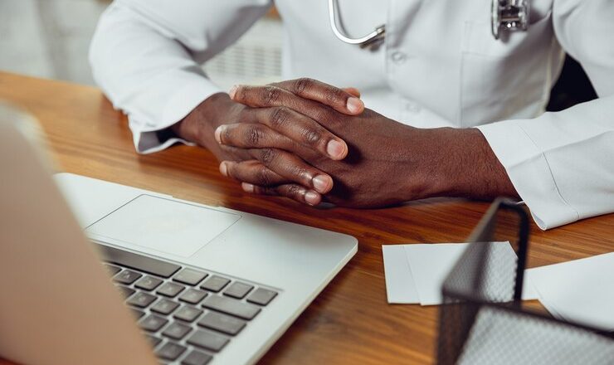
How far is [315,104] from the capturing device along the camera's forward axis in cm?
75

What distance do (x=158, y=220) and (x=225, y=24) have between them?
0.60m

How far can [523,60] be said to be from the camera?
1.04 m

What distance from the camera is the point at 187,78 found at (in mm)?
972

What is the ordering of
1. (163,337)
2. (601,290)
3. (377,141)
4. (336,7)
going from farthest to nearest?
1. (336,7)
2. (377,141)
3. (601,290)
4. (163,337)

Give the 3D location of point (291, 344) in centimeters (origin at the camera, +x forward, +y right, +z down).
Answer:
(48, -1, 12)

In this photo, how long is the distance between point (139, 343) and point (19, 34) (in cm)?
290

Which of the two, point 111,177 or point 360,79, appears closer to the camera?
point 111,177

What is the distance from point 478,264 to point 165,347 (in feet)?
0.74

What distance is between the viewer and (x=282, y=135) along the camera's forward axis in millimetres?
750

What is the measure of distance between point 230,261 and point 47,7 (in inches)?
112

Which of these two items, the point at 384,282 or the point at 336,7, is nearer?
the point at 384,282

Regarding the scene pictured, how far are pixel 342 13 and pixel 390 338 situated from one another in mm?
697

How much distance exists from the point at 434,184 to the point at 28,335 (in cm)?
45

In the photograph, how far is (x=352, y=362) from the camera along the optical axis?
1.54 feet

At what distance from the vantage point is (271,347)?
480 mm

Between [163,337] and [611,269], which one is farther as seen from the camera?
[611,269]

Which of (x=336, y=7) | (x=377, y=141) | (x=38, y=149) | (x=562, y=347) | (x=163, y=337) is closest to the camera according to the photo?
(x=38, y=149)

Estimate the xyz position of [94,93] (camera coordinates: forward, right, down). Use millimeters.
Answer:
(1106, -367, -154)

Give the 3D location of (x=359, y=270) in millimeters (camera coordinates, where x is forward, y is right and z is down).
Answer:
(591, 49, 81)

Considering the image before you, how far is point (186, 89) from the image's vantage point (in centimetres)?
94

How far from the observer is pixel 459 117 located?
1077 millimetres

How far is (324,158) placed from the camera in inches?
28.8
